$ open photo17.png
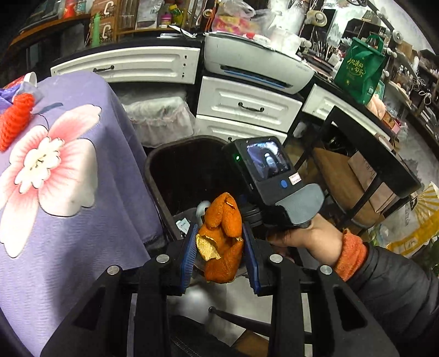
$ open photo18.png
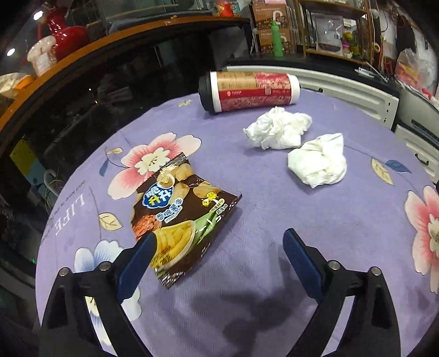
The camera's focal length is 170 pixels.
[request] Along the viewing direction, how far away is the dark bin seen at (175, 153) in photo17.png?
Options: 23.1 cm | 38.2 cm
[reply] 38.2 cm
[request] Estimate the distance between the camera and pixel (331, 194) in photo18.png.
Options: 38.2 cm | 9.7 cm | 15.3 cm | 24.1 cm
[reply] 15.3 cm
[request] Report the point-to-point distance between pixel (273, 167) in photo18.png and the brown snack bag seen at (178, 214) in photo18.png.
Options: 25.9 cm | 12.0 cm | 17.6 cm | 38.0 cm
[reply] 12.0 cm
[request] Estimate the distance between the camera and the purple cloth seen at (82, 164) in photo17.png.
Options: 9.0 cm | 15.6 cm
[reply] 9.0 cm
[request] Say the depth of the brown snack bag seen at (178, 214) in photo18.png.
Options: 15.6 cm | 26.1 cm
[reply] 15.6 cm
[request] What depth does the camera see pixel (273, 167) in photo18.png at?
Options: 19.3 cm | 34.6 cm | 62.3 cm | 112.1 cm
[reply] 19.3 cm
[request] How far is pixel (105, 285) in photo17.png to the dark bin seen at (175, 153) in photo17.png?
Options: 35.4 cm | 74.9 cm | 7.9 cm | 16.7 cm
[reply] 35.4 cm
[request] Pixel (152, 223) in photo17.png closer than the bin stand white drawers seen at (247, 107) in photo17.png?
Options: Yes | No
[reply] Yes
